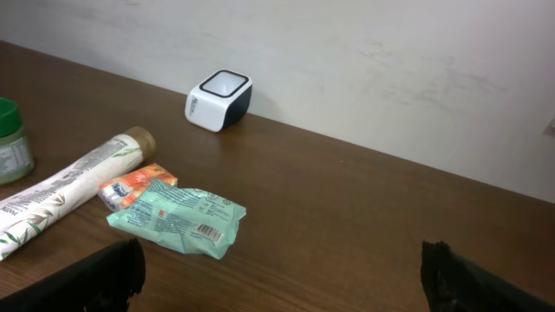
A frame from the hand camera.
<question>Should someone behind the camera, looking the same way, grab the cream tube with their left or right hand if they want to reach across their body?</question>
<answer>Right.</answer>
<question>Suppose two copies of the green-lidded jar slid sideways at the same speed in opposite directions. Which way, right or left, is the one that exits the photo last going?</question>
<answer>Right.</answer>
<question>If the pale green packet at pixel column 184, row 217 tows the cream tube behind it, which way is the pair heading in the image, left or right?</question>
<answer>Right.</answer>
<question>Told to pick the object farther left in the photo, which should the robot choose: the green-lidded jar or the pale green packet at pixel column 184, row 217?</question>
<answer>The green-lidded jar.</answer>
